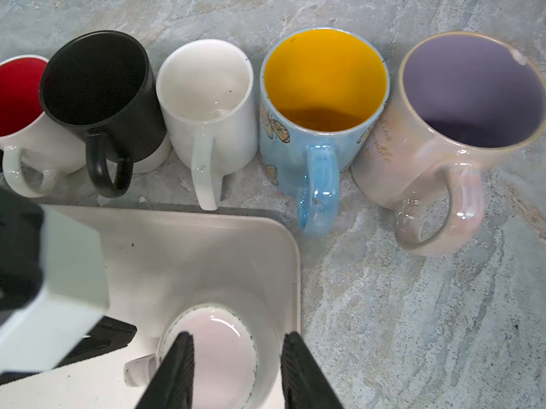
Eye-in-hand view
If a robot cleared objects in order of distance from the camera, nearest first, would the handle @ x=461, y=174 be cleared before the black mug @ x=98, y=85?
yes
Suppose a toy car drives from the handle straight to the photo's left side. Does it have to cross the middle of the photo?
yes
Which way would a fan aimed from the black mug at the handle push the air, right or left as seen by the camera?
right
Scanning the photo bottom row first and moving up, which gets encountered earlier, the handle or the black mug?
the handle
Which side of the image centre has room free of the black mug, right or left?
right
